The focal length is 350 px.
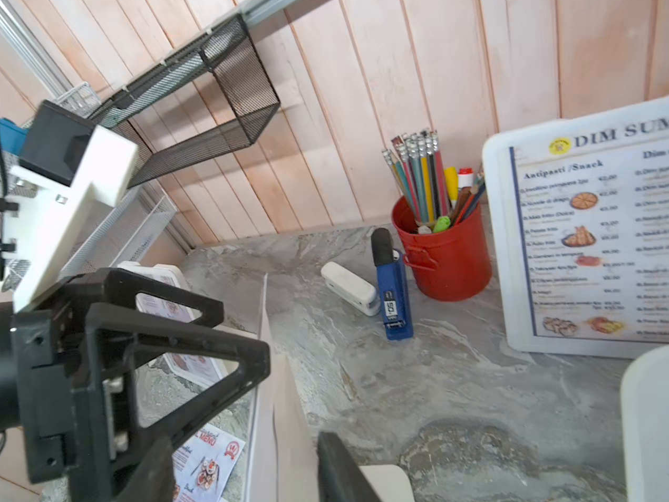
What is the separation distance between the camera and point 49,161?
0.139 meters

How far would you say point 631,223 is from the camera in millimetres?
354

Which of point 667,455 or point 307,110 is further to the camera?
point 307,110

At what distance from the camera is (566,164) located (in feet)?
1.139

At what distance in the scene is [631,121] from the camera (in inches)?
12.70

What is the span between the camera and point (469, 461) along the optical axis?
38.6 cm

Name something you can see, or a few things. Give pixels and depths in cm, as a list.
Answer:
- cup [445,256]: 46.4 cm

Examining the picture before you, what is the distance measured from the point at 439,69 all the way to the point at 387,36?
8.2 centimetres

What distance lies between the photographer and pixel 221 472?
1.484ft

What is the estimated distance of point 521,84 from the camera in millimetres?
520

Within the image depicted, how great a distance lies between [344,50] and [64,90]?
594 millimetres

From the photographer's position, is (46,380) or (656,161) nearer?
(46,380)

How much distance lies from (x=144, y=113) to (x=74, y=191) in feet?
2.108

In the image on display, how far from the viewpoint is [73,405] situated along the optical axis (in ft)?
0.376

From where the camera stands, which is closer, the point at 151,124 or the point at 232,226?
the point at 151,124

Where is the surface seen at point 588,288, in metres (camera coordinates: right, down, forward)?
(0.222, 0.033, 0.390)

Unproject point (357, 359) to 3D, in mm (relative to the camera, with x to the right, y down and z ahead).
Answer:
(25, 138, 503)

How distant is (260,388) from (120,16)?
67.3cm
